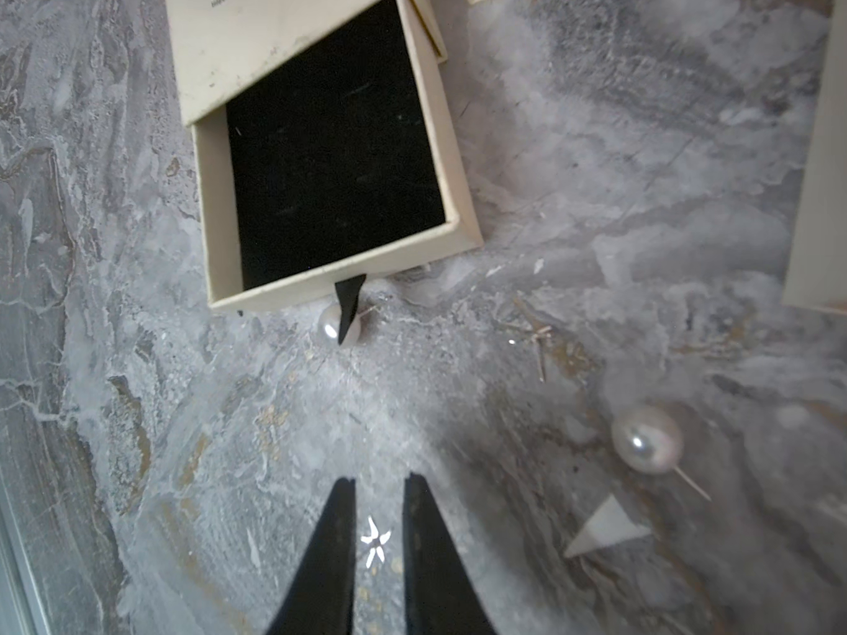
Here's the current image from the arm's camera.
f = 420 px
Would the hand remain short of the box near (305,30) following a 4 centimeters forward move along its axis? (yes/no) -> Yes
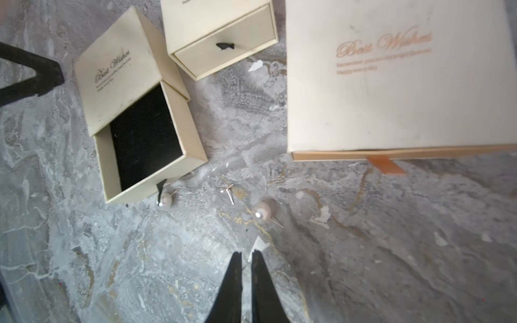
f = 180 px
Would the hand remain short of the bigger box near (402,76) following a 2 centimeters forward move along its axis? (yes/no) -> Yes
